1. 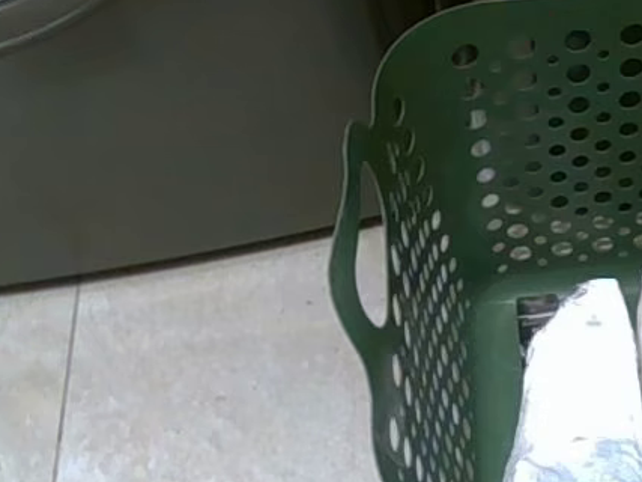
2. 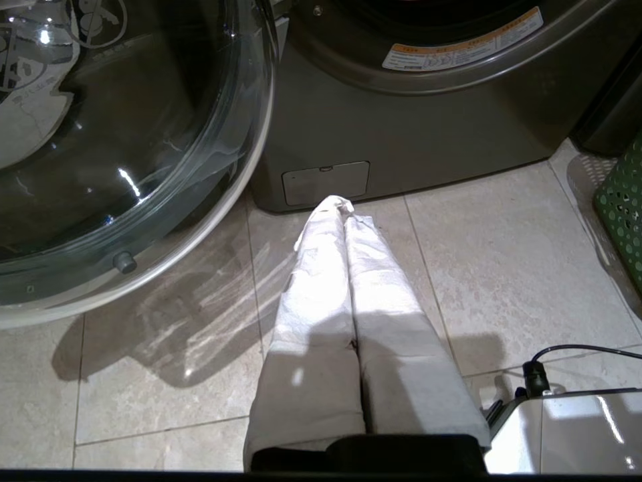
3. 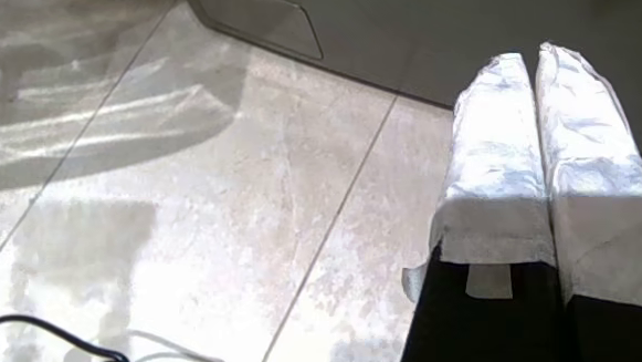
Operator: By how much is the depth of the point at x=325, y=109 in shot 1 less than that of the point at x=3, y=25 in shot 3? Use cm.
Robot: 19.7 cm.
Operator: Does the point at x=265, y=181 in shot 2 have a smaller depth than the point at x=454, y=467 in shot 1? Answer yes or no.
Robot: No.
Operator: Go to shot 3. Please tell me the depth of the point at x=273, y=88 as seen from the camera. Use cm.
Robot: Around 90.1 cm.
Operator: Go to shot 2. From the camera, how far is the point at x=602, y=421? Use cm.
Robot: Around 49.0 cm.
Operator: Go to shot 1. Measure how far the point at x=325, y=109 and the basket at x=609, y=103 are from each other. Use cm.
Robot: Around 23.4 cm.
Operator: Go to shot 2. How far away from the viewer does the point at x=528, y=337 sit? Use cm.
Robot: Around 78.6 cm.
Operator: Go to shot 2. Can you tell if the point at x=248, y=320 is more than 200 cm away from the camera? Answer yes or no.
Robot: No.
